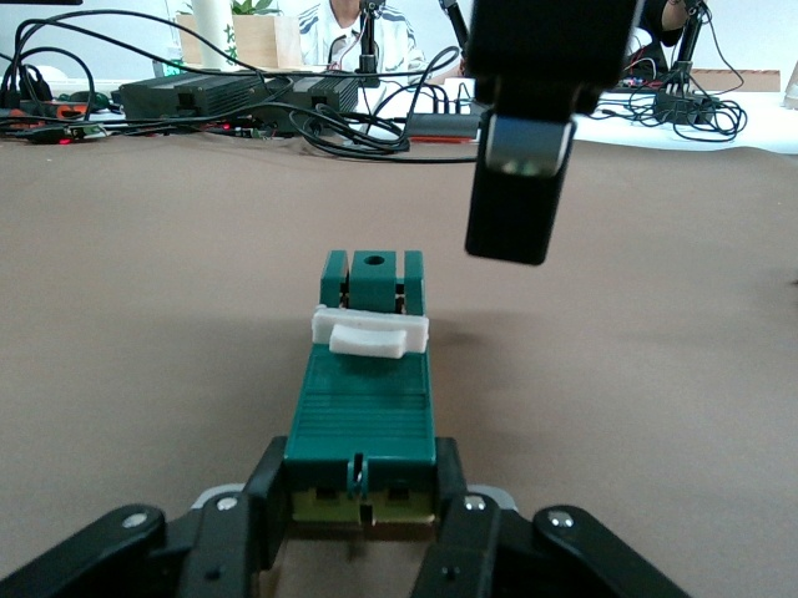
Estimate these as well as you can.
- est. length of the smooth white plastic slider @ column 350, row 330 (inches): 1.5
